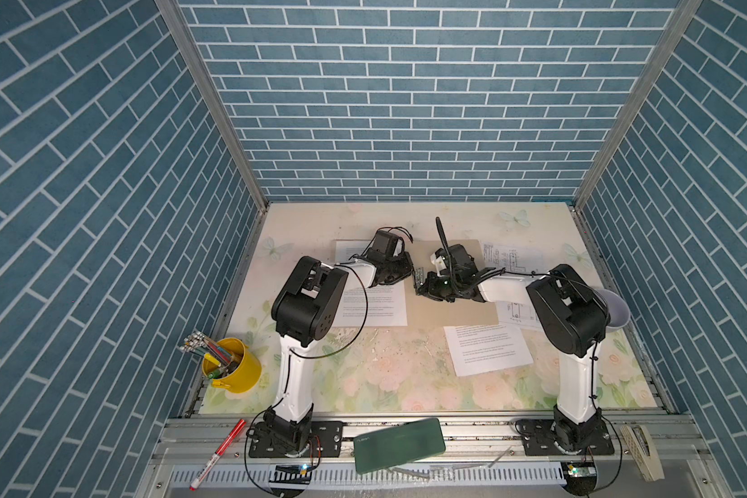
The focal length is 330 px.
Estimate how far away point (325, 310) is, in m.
0.56
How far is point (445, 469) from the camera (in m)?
0.71
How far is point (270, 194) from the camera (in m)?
1.25
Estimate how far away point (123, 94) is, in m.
0.66
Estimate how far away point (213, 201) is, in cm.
96.9
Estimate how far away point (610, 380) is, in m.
0.84
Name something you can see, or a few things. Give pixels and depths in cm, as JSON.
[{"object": "yellow pencil cup", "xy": [230, 366], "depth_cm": 73.2}, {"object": "coloured pencils bundle", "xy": [217, 360], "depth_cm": 75.6}, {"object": "green phone", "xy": [415, 440], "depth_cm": 73.6}]
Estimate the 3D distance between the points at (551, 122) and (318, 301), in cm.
88.4
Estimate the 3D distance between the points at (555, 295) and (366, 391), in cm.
52.8
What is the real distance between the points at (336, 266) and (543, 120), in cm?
79.9
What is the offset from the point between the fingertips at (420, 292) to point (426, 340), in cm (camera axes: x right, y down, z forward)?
1.3, 11.8, -8.6
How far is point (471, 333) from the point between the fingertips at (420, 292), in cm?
18.6
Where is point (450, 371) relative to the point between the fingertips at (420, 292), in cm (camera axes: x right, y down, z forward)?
7.3, 17.8, -13.8
